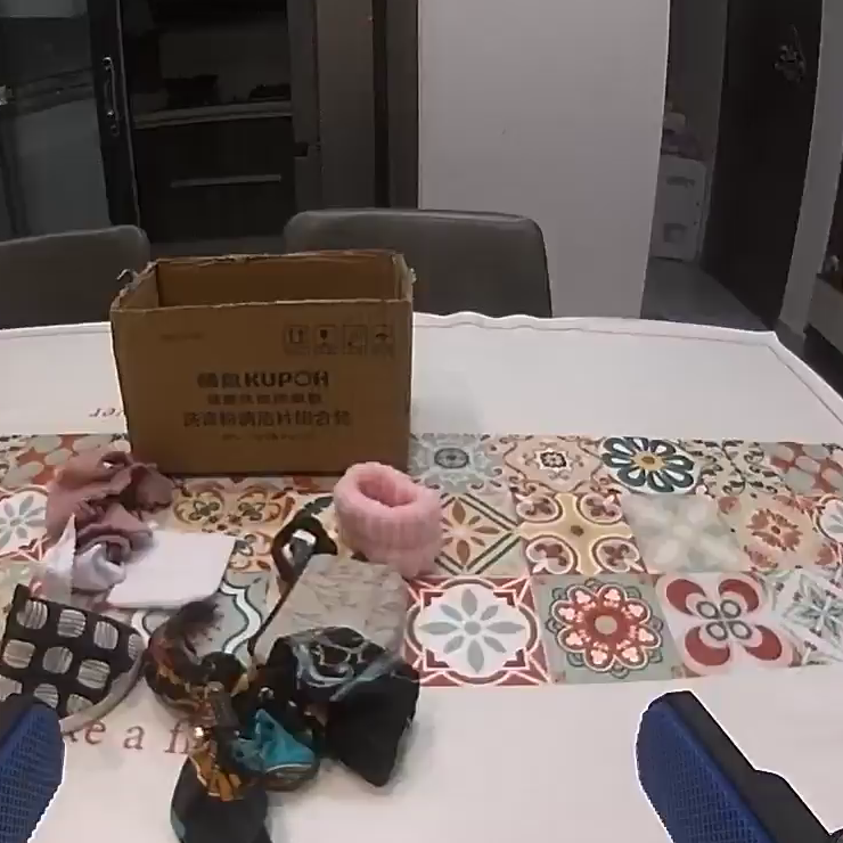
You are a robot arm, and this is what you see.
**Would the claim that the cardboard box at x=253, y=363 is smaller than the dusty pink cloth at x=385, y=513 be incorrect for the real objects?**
yes

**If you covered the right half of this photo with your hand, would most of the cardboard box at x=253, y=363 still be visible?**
yes

